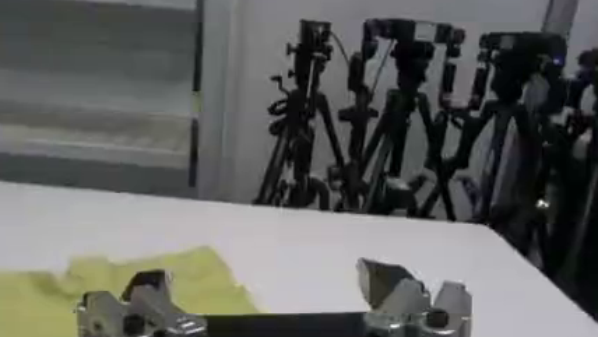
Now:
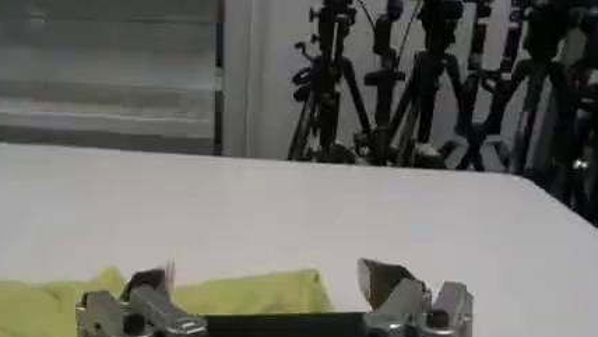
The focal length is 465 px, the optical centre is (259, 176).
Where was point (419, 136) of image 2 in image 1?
[391, 169]
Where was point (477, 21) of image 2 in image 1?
[447, 61]
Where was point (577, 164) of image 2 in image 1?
[540, 203]
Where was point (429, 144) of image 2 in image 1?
[400, 179]
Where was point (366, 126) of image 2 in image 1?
[340, 159]
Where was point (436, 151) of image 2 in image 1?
[407, 185]
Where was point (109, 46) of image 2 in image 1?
[85, 70]
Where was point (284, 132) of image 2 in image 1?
[258, 163]
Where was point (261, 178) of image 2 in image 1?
[236, 221]
